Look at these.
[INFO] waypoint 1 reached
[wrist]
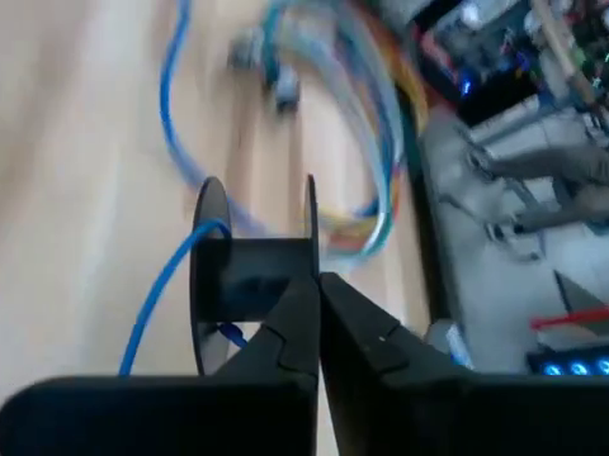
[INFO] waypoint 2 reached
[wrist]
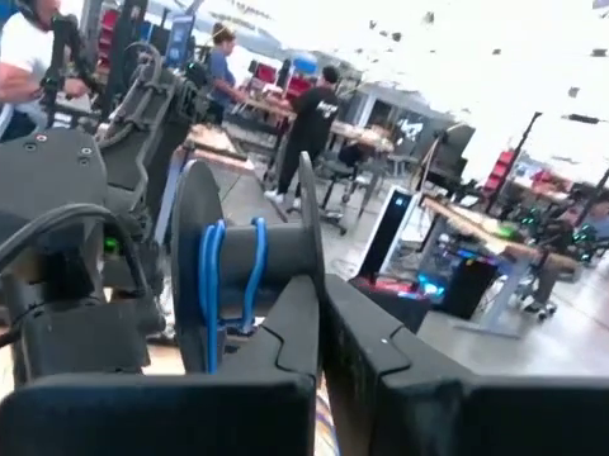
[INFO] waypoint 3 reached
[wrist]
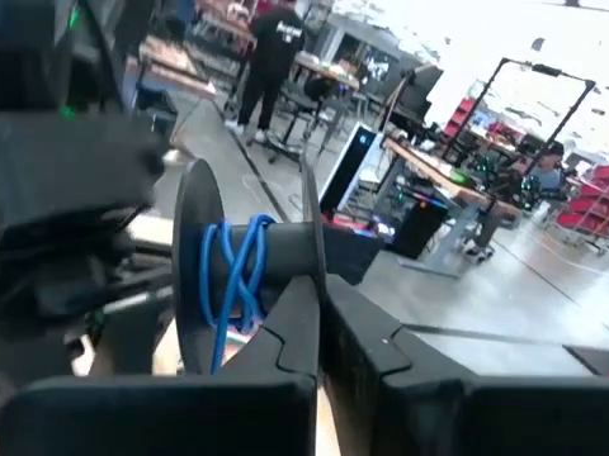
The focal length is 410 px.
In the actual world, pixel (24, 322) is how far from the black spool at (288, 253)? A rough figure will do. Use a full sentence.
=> Going straight from pixel (24, 322) to the black spool at (288, 253) covers 11 centimeters.
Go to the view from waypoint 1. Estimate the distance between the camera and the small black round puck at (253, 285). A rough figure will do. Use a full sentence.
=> The z-distance from the camera to the small black round puck at (253, 285) is 12 centimeters.
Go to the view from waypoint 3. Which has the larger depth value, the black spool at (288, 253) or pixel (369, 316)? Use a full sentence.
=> Between the black spool at (288, 253) and pixel (369, 316), the object deeper in the scene is the black spool at (288, 253).
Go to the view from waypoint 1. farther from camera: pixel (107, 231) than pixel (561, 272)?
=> No
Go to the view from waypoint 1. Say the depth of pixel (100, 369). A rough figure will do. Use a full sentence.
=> From the look of it, pixel (100, 369) is 16 centimeters from the camera.
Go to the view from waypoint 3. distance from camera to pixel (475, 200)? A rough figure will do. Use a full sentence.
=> Measured from the camera, pixel (475, 200) is 310 centimeters away.
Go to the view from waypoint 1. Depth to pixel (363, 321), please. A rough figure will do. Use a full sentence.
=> Pixel (363, 321) sits 8 centimeters from the camera.
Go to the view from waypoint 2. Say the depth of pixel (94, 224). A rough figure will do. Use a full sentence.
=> Relative to the camera, pixel (94, 224) sits at a depth of 21 centimeters.
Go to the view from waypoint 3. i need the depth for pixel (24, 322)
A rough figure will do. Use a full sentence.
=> Measured from the camera, pixel (24, 322) is 14 centimeters away.
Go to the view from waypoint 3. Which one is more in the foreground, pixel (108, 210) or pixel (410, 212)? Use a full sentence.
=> Checking pixel (108, 210) against pixel (410, 212), the one with less depth is pixel (108, 210).
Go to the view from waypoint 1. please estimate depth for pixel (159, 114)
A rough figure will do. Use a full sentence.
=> The camera is separated from pixel (159, 114) by 23 centimeters.
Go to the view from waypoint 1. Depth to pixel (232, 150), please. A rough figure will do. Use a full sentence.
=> The scene depth at pixel (232, 150) is 26 centimeters.
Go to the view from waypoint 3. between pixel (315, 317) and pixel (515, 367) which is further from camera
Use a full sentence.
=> Between pixel (315, 317) and pixel (515, 367), the greater distance from the camera belongs to pixel (515, 367).
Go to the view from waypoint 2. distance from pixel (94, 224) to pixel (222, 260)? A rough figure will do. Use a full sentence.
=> The vector from pixel (94, 224) to pixel (222, 260) has a length of 13 centimeters.
